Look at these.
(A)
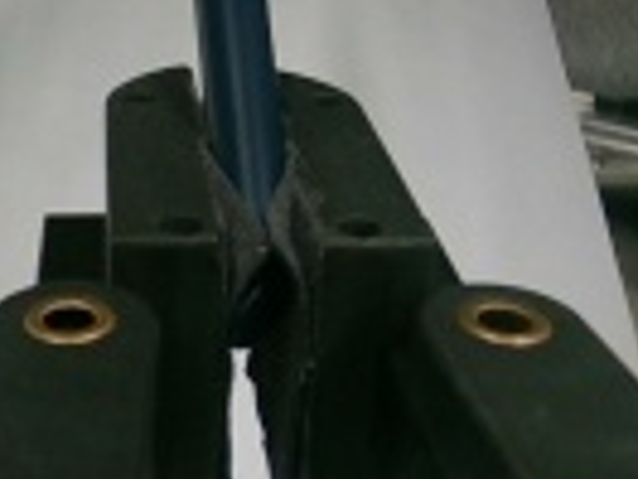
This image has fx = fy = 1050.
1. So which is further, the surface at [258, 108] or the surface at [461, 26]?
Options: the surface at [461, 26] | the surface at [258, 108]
the surface at [461, 26]
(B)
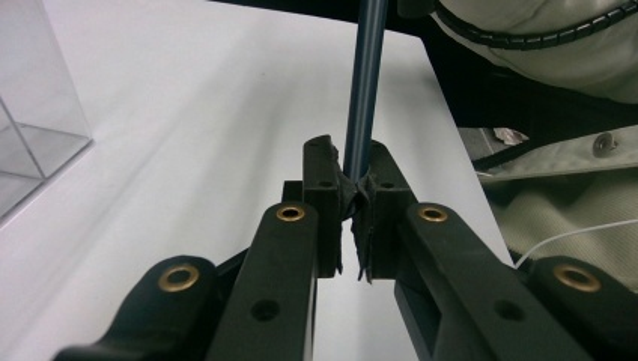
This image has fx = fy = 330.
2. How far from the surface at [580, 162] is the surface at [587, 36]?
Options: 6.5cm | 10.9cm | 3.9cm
10.9cm
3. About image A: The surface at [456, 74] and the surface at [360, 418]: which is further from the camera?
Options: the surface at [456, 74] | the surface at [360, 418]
the surface at [456, 74]
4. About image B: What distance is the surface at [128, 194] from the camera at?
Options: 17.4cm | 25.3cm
17.4cm
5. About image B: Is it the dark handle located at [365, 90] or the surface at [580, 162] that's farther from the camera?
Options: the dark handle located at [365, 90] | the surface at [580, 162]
the surface at [580, 162]
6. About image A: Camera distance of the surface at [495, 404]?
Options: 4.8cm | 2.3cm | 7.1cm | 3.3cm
7.1cm
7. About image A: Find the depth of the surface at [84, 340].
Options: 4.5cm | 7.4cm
7.4cm
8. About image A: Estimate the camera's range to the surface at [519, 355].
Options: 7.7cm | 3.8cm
7.7cm
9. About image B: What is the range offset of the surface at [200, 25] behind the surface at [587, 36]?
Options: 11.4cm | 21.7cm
11.4cm
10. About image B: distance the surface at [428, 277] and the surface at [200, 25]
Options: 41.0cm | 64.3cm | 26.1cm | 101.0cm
41.0cm
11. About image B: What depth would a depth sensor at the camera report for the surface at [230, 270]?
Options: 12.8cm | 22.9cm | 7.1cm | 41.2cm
7.1cm
